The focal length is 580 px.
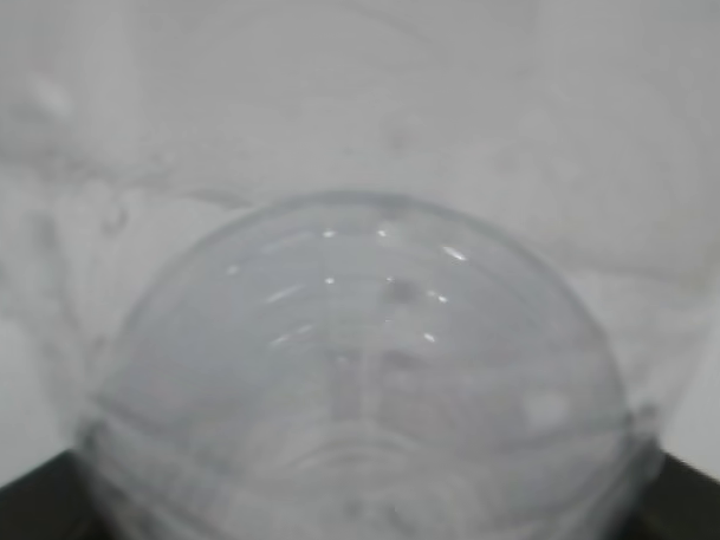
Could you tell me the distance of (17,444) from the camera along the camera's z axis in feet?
0.963

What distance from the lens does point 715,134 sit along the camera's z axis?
37.6 cm

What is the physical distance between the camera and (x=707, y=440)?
309 mm

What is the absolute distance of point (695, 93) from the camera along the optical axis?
370 mm

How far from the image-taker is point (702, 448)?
1.002 feet

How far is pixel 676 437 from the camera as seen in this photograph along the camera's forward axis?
1.017 feet

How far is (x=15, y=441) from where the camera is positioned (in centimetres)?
29.4

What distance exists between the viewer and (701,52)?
0.362 meters

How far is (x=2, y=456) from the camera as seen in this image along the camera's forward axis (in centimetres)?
28.7
